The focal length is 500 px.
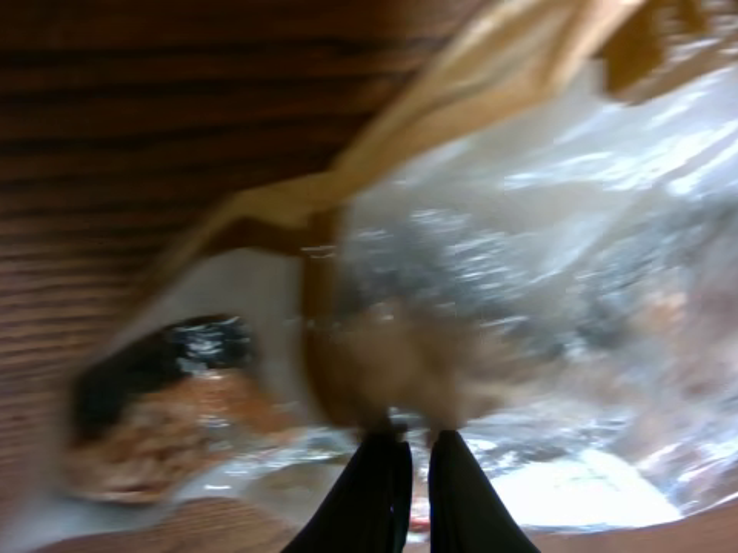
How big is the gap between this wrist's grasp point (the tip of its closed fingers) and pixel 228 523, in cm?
9.3

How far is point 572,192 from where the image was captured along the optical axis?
75mm

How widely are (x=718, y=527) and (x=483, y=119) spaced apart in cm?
23.7

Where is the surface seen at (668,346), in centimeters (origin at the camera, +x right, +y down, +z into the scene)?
(6.0, 1.4, 9.5)

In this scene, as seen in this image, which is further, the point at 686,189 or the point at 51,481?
the point at 51,481

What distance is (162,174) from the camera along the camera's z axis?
0.08 m

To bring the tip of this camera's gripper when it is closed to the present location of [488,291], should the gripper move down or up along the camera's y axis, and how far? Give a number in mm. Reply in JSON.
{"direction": "up", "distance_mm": 32}

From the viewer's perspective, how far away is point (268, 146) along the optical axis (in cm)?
7.9

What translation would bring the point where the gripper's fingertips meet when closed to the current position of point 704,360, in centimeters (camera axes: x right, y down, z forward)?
(6.4, -1.6, 0.5)

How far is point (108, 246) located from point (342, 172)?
0.143ft

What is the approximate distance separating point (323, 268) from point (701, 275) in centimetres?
6.9

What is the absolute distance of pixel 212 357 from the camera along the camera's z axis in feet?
0.30

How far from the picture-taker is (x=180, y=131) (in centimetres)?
7.7

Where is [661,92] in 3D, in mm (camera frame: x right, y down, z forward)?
(43, -27, 70)

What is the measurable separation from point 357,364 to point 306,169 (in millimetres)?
34

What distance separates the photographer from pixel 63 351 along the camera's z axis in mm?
105

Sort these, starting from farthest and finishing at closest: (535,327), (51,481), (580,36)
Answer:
(51,481) > (535,327) > (580,36)

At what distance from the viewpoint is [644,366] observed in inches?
3.79

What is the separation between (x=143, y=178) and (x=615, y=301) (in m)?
0.08

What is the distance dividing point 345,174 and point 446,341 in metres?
0.03

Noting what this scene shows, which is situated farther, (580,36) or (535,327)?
(535,327)

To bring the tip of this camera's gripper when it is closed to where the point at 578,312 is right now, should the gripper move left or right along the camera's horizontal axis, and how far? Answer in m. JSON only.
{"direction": "right", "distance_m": 0.031}

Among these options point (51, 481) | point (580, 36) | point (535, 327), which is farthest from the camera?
point (51, 481)

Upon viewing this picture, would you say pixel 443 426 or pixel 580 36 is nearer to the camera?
pixel 580 36

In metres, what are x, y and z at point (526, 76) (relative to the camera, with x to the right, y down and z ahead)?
(0.023, -0.029, 0.070)

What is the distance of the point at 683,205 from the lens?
3.11 inches

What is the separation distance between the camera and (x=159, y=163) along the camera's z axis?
0.263 ft
